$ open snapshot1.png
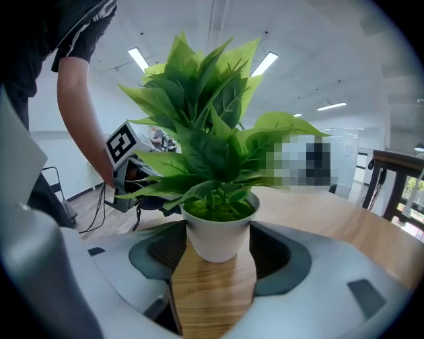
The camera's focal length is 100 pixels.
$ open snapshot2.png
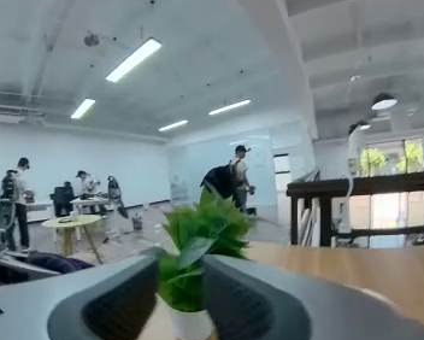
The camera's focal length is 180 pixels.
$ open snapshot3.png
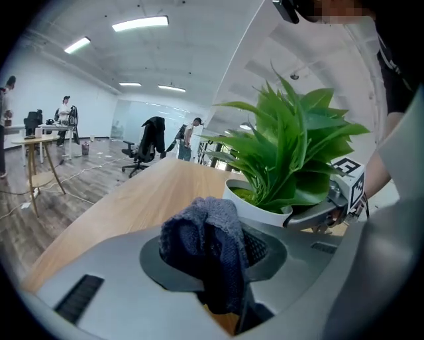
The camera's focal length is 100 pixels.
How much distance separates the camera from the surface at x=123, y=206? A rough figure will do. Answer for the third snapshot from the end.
18 cm.

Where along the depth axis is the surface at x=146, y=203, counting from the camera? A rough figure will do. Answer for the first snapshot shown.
It's roughly 19 cm from the lens.

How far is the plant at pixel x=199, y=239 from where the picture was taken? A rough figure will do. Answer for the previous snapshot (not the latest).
30 cm from the camera.

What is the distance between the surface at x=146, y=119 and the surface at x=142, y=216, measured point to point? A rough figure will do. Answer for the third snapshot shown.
They're about 584 cm apart.

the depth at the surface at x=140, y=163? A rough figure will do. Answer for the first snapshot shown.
Its depth is about 17 cm.

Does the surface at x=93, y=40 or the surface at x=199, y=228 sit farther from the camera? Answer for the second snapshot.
It's the surface at x=93, y=40.

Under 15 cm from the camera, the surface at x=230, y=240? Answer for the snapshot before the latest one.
no

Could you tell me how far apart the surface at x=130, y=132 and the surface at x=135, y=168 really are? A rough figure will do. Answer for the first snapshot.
That's roughly 7 cm.

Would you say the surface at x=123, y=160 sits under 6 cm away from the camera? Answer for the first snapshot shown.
no

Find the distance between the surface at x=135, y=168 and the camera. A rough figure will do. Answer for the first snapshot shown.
That's 17 cm.

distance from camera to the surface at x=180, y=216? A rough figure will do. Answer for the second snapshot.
About 32 cm from the camera.

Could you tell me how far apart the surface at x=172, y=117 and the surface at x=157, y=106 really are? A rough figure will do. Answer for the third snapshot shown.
They're about 99 cm apart.

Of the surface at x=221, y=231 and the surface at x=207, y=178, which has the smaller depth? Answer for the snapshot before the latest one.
That would be the surface at x=221, y=231.

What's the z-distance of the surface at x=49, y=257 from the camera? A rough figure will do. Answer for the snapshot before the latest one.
Around 19 cm.

